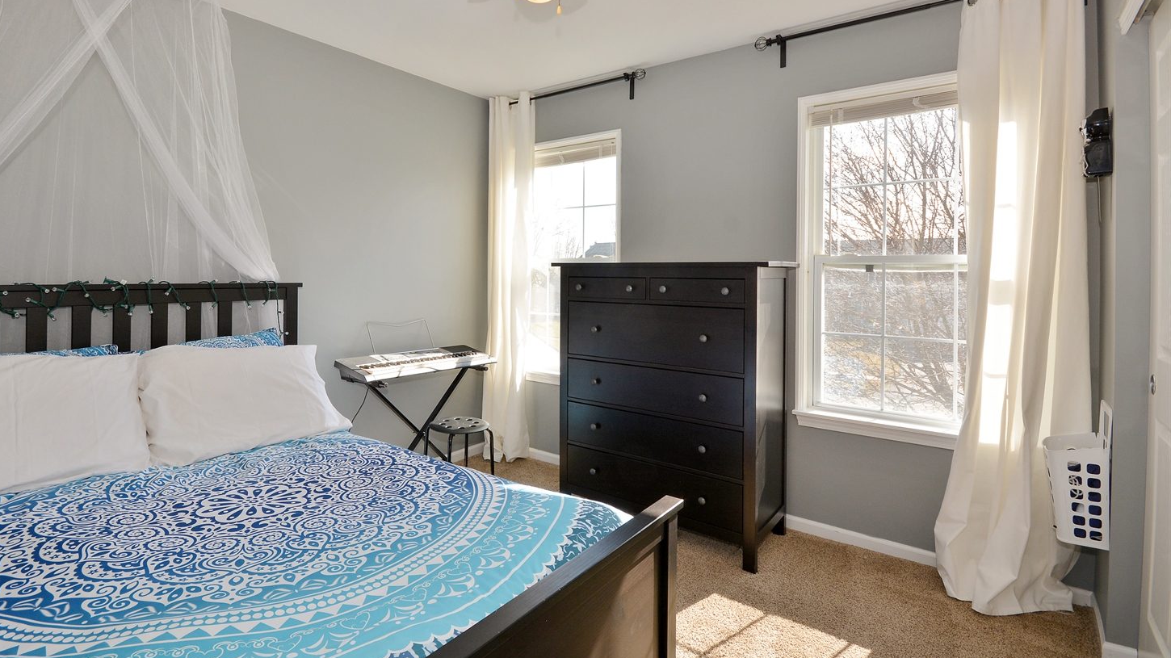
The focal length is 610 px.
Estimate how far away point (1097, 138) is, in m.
2.061
